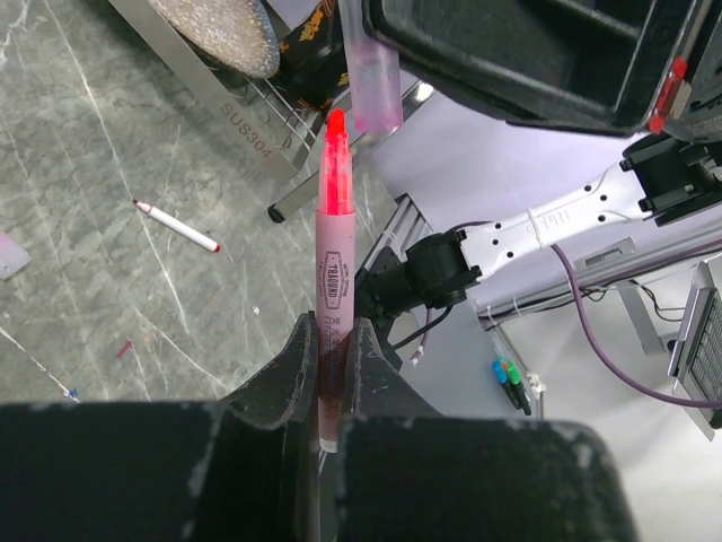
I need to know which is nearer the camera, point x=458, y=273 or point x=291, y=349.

point x=291, y=349

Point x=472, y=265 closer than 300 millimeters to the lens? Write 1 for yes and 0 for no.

0

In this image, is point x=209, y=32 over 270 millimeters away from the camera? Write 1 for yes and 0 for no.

1

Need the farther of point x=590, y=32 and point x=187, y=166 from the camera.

point x=187, y=166

